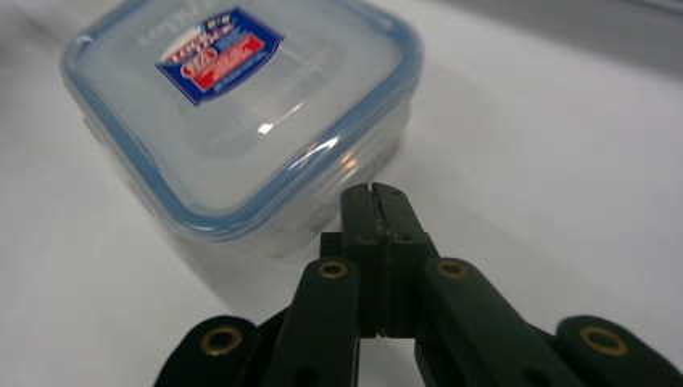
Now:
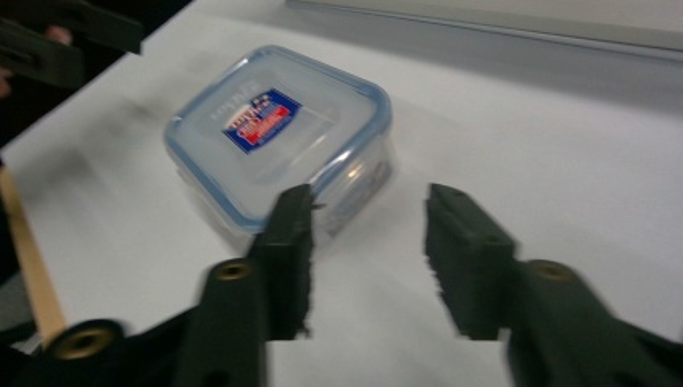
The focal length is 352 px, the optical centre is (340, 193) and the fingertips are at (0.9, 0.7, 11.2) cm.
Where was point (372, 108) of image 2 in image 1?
[395, 55]
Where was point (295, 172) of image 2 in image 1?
[274, 142]
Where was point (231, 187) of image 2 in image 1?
[165, 160]
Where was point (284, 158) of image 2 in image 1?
[255, 119]
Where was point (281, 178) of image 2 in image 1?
[250, 150]
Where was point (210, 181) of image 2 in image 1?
[134, 144]
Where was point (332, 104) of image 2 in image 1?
[331, 40]
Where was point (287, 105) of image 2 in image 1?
[260, 35]
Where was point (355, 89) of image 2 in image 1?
[367, 22]
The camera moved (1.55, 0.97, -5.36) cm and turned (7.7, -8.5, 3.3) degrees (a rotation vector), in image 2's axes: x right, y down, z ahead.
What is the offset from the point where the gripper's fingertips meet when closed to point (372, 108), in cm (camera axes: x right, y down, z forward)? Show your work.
Match in image 1: (395, 55)
Lens distortion: small
With the camera's turn undone = (395, 55) rotated by (-7.7, 8.5, -3.3) degrees = (440, 99)
Parallax in x = 440 - 372 = 68 px
Pixels from centre = 440 - 340 = 100 px
Depth = (focal length * move right - pixels from centre * move ahead) / parallax = (352 * 1.55 - 100 * (-5.36)) / 68 = (545.6 - (-536)) / 68 = 1081.6 / 68 = 15.9 cm
Right of the camera = (x - centre x) * depth / focal length = (372 - 340) * 15.9 / 352 = 1.4 cm
Down from the camera = (y - centre y) * depth / focal length = (108 - 193) * 15.9 / 352 = -3.8 cm
From the fingertips = (right, down, depth) - fingertips = (1.4, -3.8, 15.9) - (0.9, 0.7, 11.2) = (0.5, -4.5, 4.7) cm
Between the fingers? no
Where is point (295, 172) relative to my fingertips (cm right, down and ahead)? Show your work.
Match in image 1: (274, 142)
Lens distortion: small
With the camera's turn undone = (274, 142) rotated by (-7.7, 8.5, -3.3) degrees = (326, 192)
Parallax in x = 326 - 295 = 31 px
Pixels from centre = 326 - 340 = -14 px
Depth = (focal length * move right - pixels from centre * move ahead) / parallax = (352 * 1.55 - (-14) * (-5.36)) / 31 = (545.6 - 75.04) / 31 = 470.56 / 31 = 15.2 cm
Right of the camera = (x - centre x) * depth / focal length = (295 - 340) * 15.2 / 352 = -1.9 cm
Down from the camera = (y - centre y) * depth / focal length = (172 - 193) * 15.2 / 352 = -0.9 cm
From the fingertips = (right, down, depth) - fingertips = (-1.9, -0.9, 15.2) - (0.9, 0.7, 11.2) = (-2.8, -1.6, 4.0) cm
Between the fingers? no
